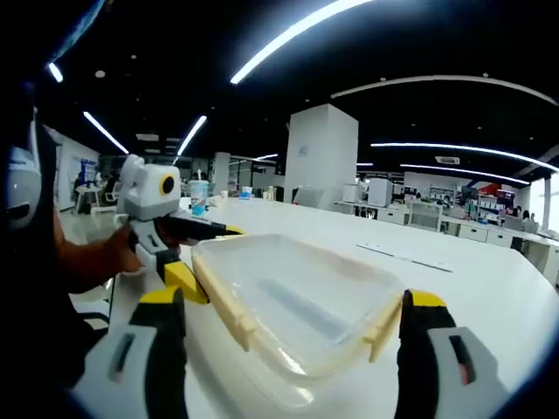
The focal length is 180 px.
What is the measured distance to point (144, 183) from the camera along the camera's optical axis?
162 mm

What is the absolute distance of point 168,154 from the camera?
5392mm

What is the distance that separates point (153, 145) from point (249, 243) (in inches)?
281.55

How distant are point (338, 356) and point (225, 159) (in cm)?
664.3

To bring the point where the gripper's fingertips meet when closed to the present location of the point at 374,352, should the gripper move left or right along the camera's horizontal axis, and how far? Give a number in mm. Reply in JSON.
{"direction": "right", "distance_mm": 40}

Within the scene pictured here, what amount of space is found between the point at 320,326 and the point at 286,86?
360.6 centimetres

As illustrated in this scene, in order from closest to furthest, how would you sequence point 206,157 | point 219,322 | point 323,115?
point 219,322 < point 323,115 < point 206,157

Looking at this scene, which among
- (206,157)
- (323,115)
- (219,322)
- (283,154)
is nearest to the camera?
(219,322)

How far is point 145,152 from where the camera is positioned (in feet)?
15.818

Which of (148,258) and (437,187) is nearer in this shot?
(148,258)

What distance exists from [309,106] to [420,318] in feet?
13.604

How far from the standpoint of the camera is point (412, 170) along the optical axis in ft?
18.096

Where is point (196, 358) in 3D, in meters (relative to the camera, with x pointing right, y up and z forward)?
(-0.085, -0.134, 0.113)

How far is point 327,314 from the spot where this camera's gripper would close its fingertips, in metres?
0.117

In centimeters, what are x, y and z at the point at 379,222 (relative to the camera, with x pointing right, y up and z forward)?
(54.4, -5.7, 101.0)

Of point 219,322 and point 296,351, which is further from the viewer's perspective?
point 219,322

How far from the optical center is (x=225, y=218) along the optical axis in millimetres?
786

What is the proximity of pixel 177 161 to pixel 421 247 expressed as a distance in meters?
7.113

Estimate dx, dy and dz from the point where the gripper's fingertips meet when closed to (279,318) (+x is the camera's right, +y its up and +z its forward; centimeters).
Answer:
(-2.3, -7.3, 7.0)

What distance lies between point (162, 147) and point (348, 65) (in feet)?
20.663

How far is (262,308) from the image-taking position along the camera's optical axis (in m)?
0.214

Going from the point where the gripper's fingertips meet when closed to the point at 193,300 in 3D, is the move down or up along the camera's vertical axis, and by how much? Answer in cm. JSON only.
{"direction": "down", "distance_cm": 2.2}

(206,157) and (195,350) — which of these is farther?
(206,157)

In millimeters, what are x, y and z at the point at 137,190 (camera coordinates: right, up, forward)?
(-179, 26, 162)

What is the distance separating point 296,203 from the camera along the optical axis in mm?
2192

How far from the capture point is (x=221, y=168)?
19.592 feet

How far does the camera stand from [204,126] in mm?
4648
